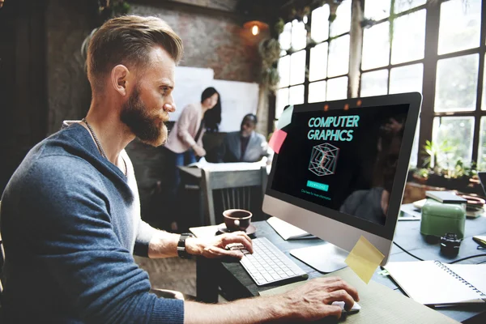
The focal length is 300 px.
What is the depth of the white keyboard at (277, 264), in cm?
92.1
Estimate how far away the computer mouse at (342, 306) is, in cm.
70.5
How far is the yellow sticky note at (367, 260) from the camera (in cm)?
80.8
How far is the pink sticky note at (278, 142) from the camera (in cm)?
125.6
